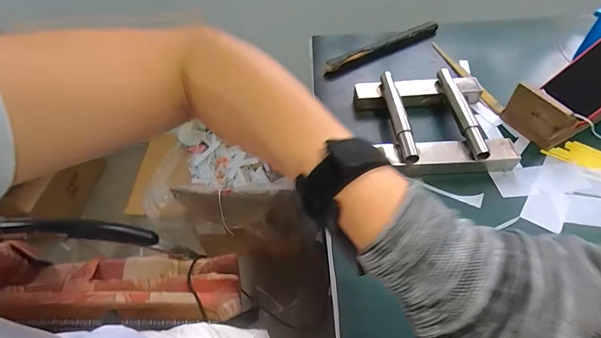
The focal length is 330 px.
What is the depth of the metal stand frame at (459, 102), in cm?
49.2
